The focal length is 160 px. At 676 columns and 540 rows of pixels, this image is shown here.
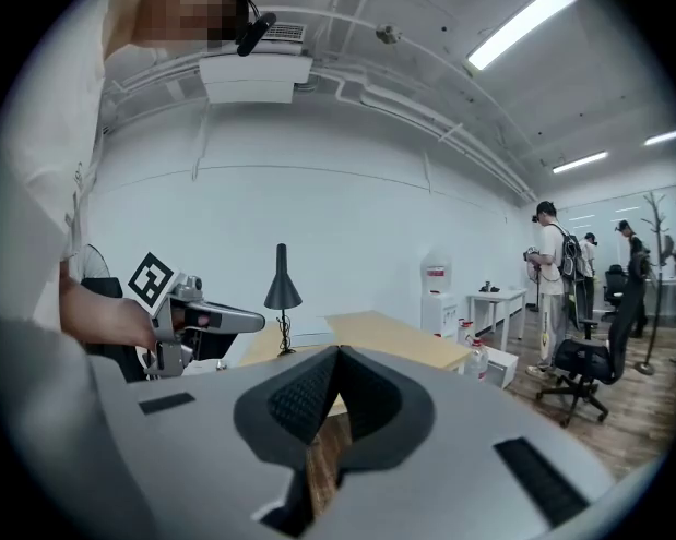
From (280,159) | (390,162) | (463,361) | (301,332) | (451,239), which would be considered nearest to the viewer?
(463,361)

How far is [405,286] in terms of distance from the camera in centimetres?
165.1

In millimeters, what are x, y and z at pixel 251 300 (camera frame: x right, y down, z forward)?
(-704, 251, 1255)

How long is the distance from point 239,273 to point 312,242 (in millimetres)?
660

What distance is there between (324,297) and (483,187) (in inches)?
134.33

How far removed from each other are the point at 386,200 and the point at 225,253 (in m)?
1.601

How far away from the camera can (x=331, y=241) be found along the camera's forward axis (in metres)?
1.446

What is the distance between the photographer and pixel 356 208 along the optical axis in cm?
151.9

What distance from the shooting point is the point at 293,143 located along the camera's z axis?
136.1 cm

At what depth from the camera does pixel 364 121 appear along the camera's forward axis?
5.193ft

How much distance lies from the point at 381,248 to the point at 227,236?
4.574ft

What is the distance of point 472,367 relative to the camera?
100.4cm

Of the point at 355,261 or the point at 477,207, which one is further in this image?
the point at 477,207

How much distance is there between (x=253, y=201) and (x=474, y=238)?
114.37 inches

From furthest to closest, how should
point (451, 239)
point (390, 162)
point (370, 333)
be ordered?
1. point (451, 239)
2. point (390, 162)
3. point (370, 333)

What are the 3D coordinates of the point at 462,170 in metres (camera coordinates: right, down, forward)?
(2.044, -1.637, 2.054)

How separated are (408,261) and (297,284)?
3.800ft

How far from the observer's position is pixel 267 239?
129.9 cm

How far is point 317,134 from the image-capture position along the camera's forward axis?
142.6cm

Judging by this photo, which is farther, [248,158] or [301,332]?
[248,158]

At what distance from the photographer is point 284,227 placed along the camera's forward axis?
1.338m

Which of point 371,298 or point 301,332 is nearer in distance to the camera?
point 301,332

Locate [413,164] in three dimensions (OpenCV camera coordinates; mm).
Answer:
(947, -1341, 1750)
